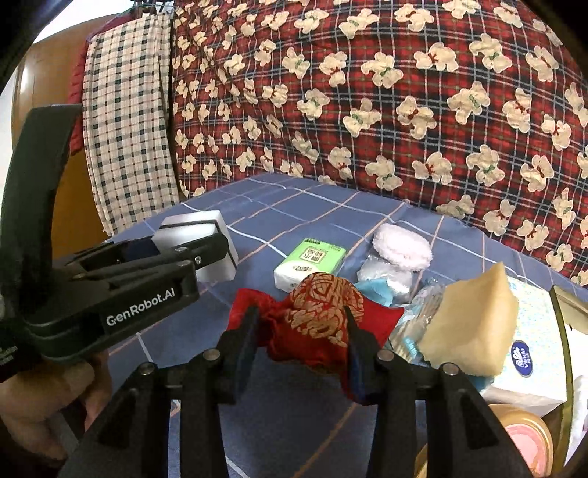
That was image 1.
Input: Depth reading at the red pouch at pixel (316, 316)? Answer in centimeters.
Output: About 9.4cm from the camera.
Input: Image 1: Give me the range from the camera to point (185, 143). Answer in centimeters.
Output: Approximately 71.8cm.
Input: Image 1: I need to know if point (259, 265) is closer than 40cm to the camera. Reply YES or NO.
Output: YES
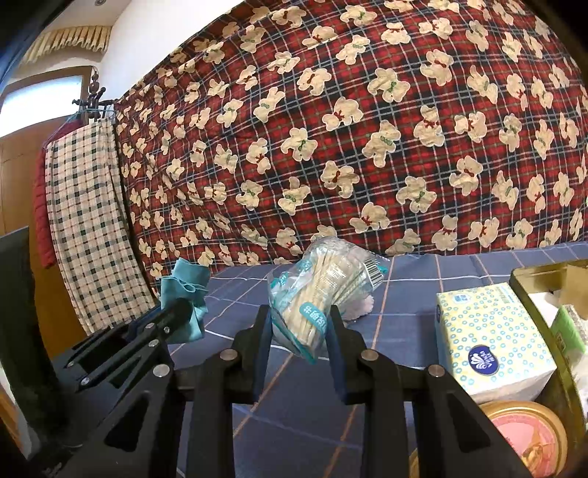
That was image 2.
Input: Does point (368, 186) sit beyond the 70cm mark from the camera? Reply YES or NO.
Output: NO
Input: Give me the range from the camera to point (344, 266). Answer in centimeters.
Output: Point (344, 266) sits about 12.3cm away.
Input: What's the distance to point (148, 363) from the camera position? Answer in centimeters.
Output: Close to 8.4cm.
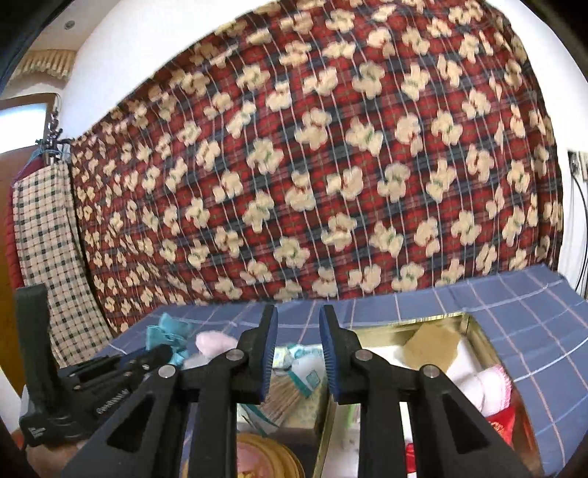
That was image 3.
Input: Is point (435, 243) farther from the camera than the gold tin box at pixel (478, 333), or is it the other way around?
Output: Point (435, 243) is deeper.
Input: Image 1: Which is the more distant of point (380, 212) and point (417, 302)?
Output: The more distant is point (380, 212).
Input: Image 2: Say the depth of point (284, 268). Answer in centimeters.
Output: Approximately 51.6cm.
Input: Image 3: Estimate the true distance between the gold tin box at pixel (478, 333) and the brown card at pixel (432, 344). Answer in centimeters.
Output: Looks like 7.5cm.
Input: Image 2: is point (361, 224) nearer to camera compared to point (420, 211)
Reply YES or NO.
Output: NO
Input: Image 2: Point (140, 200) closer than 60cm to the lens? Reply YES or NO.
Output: NO
